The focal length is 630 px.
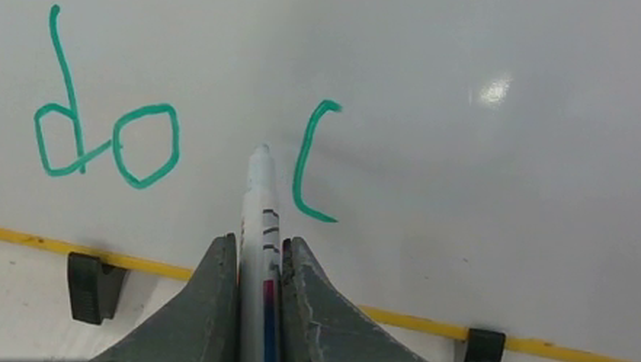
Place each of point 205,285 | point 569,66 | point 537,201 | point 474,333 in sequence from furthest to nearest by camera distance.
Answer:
point 474,333 > point 537,201 > point 569,66 > point 205,285

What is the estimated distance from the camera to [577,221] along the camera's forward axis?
0.212 metres

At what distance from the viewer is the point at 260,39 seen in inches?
7.79

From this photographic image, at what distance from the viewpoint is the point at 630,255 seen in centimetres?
21.6

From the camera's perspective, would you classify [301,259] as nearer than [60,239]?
Yes

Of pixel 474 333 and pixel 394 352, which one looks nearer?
pixel 394 352

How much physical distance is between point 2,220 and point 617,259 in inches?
9.20

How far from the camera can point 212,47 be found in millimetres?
202

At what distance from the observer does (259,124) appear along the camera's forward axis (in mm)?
212

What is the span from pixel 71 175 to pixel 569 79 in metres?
0.177

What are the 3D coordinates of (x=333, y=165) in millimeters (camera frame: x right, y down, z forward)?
(4, -6, 216)

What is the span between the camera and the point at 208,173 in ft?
0.738

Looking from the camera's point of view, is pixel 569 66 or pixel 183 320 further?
pixel 569 66

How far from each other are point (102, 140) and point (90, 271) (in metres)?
0.053

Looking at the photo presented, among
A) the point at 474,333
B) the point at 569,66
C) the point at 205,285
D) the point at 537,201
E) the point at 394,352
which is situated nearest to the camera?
the point at 394,352

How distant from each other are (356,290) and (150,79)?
108 mm

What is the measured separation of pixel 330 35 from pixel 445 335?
4.82 inches

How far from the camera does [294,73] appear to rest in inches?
7.94

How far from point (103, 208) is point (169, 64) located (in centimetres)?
6.9

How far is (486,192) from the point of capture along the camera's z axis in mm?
212

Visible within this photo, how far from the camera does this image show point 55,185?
0.239 metres

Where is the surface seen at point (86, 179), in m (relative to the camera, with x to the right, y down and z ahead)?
(-0.090, -0.001, 0.235)

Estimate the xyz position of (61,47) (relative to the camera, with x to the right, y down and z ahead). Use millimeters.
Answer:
(-89, -46, 210)
